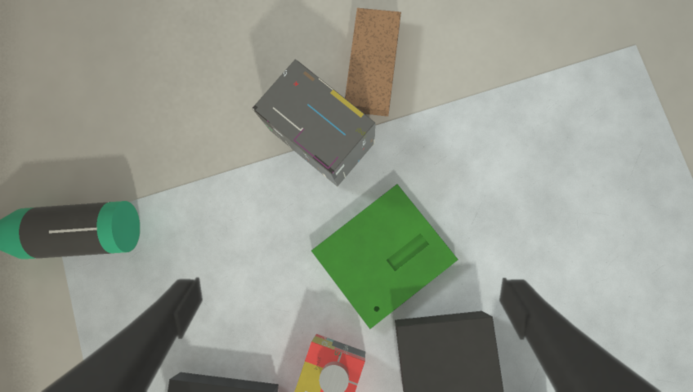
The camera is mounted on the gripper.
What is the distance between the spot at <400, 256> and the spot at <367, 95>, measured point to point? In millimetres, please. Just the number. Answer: 175
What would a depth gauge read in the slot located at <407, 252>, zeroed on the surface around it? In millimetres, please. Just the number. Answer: 4
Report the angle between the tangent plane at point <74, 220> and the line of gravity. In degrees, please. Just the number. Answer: 73
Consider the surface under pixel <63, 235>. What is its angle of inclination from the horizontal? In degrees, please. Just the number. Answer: 15
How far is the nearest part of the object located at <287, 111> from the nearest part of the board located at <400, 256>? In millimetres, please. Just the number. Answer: 38
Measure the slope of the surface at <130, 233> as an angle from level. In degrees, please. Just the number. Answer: 90
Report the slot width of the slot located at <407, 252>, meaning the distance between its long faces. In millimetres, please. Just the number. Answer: 15
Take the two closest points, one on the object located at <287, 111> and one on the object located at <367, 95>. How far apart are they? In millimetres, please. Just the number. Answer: 7
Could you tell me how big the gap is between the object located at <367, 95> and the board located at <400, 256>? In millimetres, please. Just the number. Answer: 78
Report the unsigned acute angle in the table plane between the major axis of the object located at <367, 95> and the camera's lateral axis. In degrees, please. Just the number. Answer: 83
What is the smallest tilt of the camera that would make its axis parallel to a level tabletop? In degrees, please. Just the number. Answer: 82
